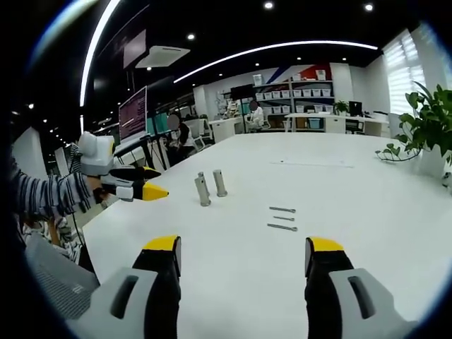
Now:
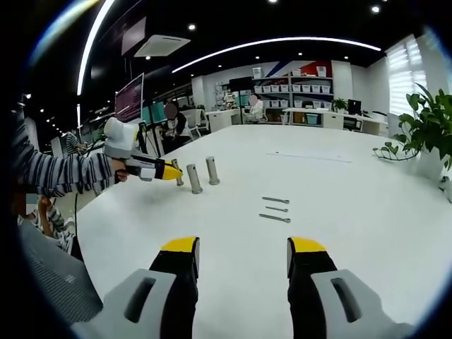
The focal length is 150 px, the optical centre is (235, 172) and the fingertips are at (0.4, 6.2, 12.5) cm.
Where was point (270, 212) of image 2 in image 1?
[278, 221]
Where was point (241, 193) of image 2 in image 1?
[248, 204]
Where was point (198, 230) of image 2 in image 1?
[207, 241]
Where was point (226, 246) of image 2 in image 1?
[236, 255]
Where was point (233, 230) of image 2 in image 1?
[243, 240]
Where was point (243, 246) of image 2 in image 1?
[253, 255]
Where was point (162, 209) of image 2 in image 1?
[172, 222]
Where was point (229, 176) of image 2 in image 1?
[236, 187]
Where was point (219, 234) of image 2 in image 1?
[229, 244]
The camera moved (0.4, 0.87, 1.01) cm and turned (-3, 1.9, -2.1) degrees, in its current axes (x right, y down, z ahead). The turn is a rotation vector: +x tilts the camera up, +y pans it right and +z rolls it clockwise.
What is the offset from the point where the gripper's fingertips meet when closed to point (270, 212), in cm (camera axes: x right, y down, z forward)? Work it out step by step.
Match in image 1: (278, 221)
Lens distortion: small
Without the rotation = (278, 221) rotated by (3, -1.9, 2.1) degrees = (270, 213)
Disparity in y = 213 - 212 = 1 px, too small to triangulate
Depth ≈ 24.6 cm
Right of the camera ≈ 6.0 cm
Down from the camera ≈ 6.9 cm
From the fingertips = (right, down, depth) - fingertips = (6.0, 6.9, 24.6) - (0.4, 6.2, 12.5) = (5.6, 0.7, 12.1) cm
Between the fingers? no
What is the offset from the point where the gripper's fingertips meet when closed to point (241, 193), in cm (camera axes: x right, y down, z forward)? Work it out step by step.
Match in image 1: (248, 204)
Lens distortion: small
Without the rotation = (248, 204) rotated by (3, -1.9, 2.1) degrees = (242, 196)
Disparity in y = 196 - 193 = 3 px, too small to triangulate
Depth ≈ 30.9 cm
Right of the camera = (x - centre x) × depth / focal length = (241 - 235) × 30.9 / 150 = 1.2 cm
Down from the camera = (y - centre y) × depth / focal length = (193 - 172) × 30.9 / 150 = 4.3 cm
From the fingertips = (right, down, depth) - fingertips = (1.2, 4.3, 30.9) - (0.4, 6.2, 12.5) = (0.8, -1.9, 18.4) cm
Between the fingers? no
